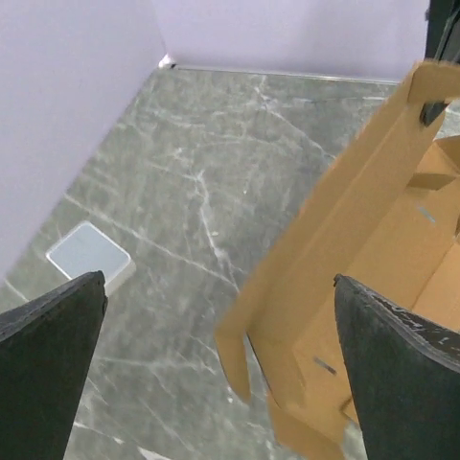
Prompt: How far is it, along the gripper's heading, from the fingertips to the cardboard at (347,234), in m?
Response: 0.106 m

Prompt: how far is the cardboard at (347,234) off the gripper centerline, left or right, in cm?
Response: right: 8.6 cm

